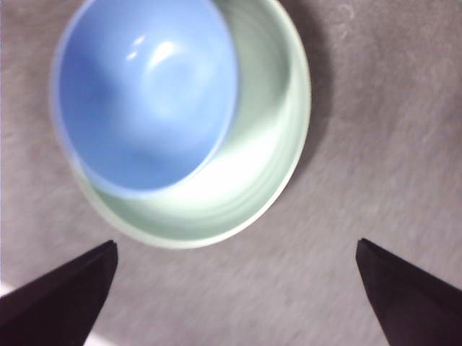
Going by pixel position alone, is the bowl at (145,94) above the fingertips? yes
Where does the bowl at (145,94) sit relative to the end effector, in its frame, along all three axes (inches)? left 3.0 inches, up 1.3 inches and forward 6.7 inches
